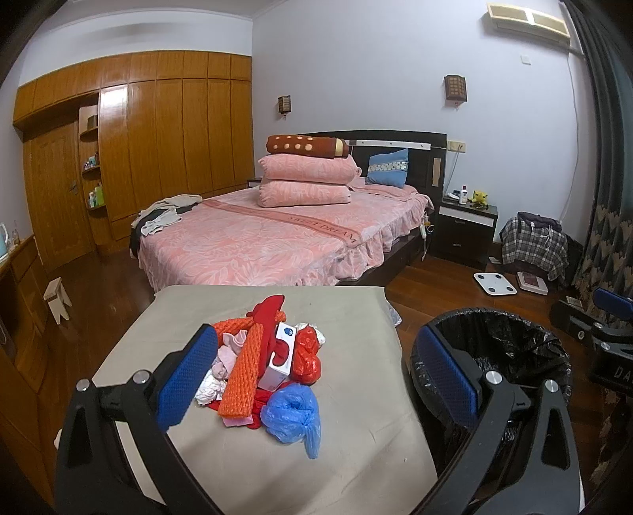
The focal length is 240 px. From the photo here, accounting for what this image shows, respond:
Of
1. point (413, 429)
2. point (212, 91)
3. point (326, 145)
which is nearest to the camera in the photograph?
point (413, 429)

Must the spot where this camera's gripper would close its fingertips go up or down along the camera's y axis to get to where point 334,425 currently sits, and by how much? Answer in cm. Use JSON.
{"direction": "down", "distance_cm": 18.7}

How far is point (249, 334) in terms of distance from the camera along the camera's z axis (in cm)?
31.2

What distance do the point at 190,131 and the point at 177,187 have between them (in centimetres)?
78.5

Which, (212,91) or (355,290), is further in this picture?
(212,91)

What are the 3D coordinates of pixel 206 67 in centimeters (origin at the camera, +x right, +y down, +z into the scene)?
(-157.4, -271.1, 234.1)

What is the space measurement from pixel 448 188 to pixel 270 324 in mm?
2147

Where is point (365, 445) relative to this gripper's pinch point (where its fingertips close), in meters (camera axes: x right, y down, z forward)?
(0.060, 0.202, 0.110)

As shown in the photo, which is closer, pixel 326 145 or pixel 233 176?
pixel 326 145

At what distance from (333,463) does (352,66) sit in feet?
9.811

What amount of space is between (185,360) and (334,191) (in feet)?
5.049

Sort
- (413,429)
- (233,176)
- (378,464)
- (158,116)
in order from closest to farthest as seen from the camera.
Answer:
(378,464) < (413,429) < (158,116) < (233,176)

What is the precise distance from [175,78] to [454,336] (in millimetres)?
3717

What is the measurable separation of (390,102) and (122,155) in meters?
3.055

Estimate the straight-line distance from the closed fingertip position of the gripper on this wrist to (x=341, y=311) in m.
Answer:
0.386

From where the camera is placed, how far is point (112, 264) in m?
2.019

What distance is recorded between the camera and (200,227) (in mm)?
1225

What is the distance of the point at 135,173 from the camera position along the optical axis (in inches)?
87.08

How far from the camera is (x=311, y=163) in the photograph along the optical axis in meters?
1.435

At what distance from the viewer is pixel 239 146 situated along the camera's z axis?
3282 mm

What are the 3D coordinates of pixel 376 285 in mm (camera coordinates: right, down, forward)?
(324, 140, 1345)

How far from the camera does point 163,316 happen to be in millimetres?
480

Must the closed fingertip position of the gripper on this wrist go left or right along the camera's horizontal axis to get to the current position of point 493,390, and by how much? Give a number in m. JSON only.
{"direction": "right", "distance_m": 0.058}

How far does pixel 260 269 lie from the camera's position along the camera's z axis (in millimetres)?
797

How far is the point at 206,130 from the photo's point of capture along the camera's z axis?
9.149 feet

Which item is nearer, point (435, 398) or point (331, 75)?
point (435, 398)

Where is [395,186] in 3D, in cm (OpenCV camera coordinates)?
(63.2, -60.9, 188.6)
